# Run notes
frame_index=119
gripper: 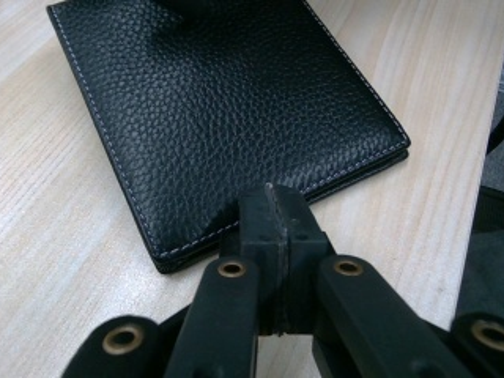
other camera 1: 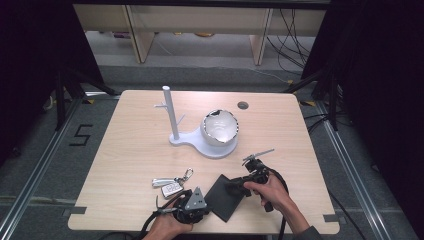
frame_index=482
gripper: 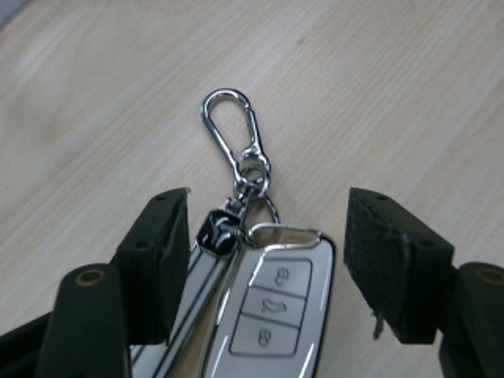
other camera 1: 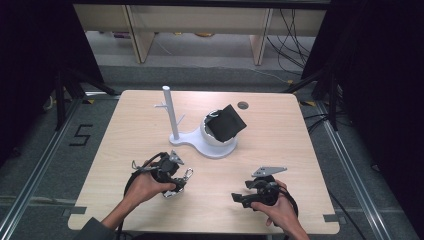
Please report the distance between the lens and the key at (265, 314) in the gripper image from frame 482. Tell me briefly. The camera is 12.1 centimeters from the key at (265, 314) in the gripper image from frame 482.
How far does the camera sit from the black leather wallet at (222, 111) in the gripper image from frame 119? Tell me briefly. Close to 10.8 centimeters.
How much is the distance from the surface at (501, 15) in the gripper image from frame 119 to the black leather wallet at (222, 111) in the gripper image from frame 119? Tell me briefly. roughly 17.4 centimeters
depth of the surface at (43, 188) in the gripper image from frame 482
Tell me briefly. Roughly 14.4 centimeters from the viewpoint.
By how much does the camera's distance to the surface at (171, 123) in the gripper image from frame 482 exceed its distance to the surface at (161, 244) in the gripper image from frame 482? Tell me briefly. About 7.5 centimeters.
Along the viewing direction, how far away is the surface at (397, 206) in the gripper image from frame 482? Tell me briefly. Depth: 8.8 centimeters.
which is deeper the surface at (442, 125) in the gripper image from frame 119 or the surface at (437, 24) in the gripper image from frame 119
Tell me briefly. It would be the surface at (437, 24) in the gripper image from frame 119.
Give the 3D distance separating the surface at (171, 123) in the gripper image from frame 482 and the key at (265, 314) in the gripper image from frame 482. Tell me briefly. Straight line: 8.9 centimeters.
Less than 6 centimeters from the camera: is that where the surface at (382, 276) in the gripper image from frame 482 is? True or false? false
